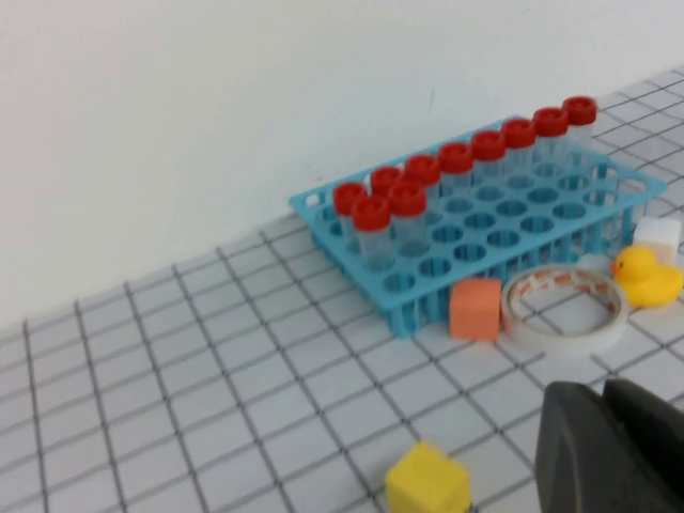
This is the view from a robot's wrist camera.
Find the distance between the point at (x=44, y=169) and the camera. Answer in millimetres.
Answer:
560mm
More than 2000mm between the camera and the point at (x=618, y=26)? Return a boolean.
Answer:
False
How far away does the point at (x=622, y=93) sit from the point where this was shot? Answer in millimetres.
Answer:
852mm
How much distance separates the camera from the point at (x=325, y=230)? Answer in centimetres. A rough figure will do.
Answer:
58cm
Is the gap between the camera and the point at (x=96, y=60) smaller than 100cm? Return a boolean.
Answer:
True
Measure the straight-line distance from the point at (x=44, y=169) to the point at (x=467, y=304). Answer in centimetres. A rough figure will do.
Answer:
37cm
